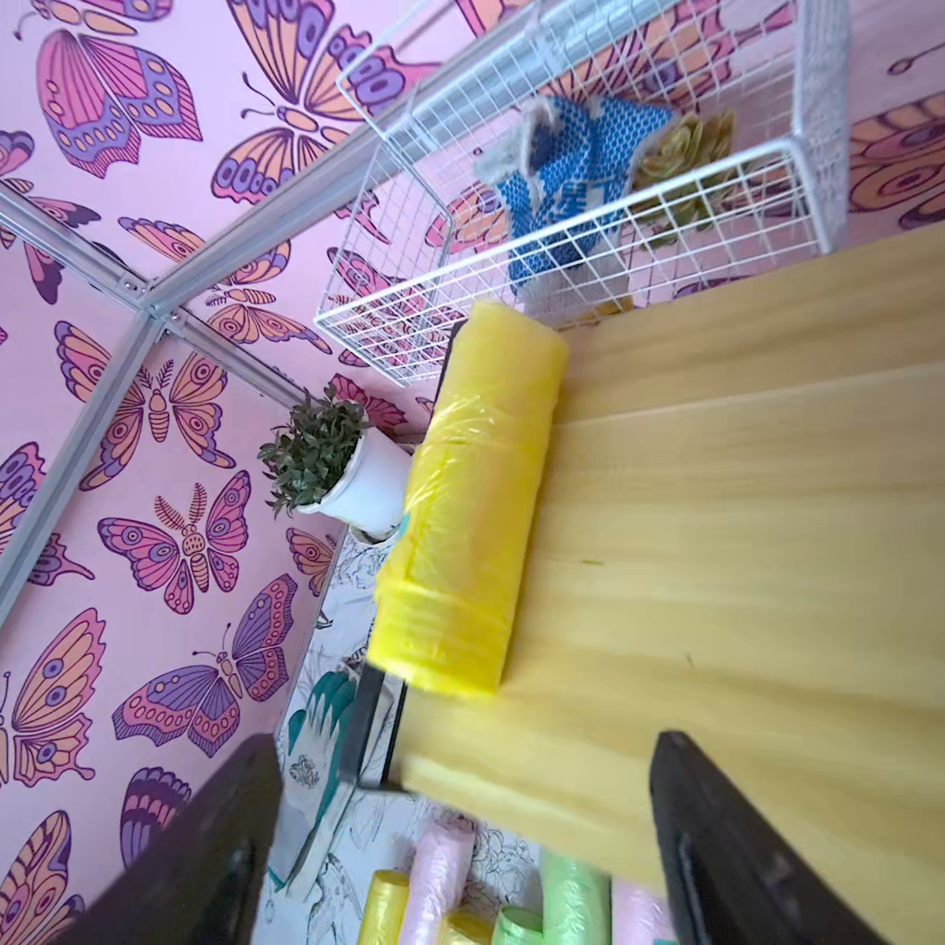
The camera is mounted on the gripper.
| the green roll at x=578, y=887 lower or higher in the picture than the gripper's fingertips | lower |
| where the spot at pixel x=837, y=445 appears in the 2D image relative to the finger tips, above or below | above |
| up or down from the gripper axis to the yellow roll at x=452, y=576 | down |
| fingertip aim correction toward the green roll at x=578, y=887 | 4 inches right; 15 inches down |
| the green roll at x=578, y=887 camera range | 17 inches |
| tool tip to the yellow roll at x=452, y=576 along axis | 3 inches |
